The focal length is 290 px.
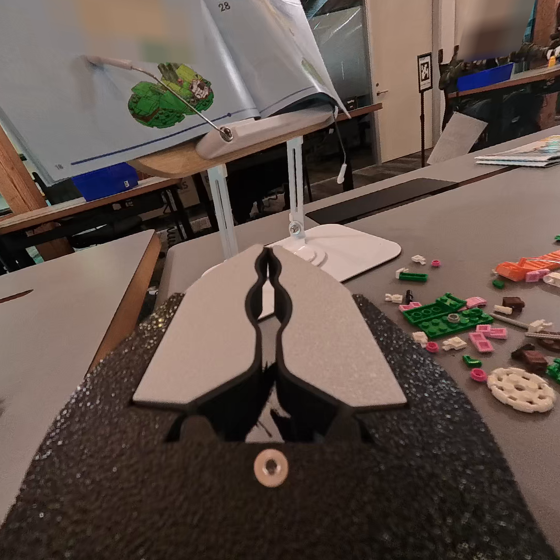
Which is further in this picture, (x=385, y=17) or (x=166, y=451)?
(x=385, y=17)

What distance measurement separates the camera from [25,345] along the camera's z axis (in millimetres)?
244

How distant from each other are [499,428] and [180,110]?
0.274m

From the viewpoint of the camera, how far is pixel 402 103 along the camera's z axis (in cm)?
390.8

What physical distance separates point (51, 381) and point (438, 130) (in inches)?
201.78

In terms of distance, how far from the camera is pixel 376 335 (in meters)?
0.083

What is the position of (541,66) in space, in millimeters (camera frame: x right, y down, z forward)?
(2125, -1745, 2358)

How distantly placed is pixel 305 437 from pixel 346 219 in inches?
14.68

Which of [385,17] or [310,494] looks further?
[385,17]

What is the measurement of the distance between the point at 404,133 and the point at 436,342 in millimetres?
4740

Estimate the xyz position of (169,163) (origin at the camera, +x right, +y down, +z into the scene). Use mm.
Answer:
(-79, -84, 199)

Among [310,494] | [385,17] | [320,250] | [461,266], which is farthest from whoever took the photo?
[385,17]

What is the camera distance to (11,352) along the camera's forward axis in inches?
9.37

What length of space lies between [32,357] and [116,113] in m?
0.198

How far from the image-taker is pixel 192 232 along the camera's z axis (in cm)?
192.5

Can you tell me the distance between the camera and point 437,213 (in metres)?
0.412

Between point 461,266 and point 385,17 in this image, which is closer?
point 461,266

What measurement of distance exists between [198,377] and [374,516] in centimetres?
4.3

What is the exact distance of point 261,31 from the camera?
261mm

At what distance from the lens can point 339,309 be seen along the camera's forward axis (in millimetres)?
91

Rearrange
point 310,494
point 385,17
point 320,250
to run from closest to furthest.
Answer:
point 310,494 → point 320,250 → point 385,17

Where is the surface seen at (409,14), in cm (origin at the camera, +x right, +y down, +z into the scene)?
(159.0, -327.6, 346.8)

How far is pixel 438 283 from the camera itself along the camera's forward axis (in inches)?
10.68
